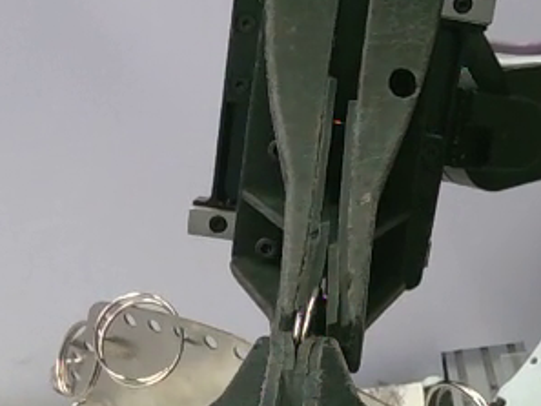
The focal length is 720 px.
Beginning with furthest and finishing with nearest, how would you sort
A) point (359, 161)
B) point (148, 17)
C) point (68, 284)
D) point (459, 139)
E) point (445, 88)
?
point (68, 284)
point (148, 17)
point (459, 139)
point (445, 88)
point (359, 161)

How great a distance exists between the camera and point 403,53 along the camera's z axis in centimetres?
19.5

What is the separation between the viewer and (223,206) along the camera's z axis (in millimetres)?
235

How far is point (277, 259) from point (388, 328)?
600 millimetres

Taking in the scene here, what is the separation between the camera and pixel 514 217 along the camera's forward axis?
72.6 centimetres

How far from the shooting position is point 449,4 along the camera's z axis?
216 millimetres

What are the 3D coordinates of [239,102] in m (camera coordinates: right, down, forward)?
(-0.009, -0.030, 0.223)

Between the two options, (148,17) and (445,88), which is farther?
(148,17)

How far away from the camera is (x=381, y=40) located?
0.643 feet

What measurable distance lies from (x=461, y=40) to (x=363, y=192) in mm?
80

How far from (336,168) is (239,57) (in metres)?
0.058

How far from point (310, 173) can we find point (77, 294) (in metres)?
0.687

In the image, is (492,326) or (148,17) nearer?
(148,17)

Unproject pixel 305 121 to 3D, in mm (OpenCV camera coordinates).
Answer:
(9, -21, 184)

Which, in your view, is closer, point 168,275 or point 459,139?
point 459,139

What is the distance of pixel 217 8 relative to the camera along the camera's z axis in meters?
0.681

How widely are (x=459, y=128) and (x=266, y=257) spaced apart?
0.413 ft

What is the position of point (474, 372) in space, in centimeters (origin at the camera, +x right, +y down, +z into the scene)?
(22.2, 18.4, 74.9)

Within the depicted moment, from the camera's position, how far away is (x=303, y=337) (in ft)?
0.492

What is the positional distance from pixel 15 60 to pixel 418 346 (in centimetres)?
51.4

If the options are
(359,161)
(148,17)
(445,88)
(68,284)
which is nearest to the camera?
(359,161)

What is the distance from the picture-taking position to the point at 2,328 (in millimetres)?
842

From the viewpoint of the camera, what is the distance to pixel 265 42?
0.656 ft
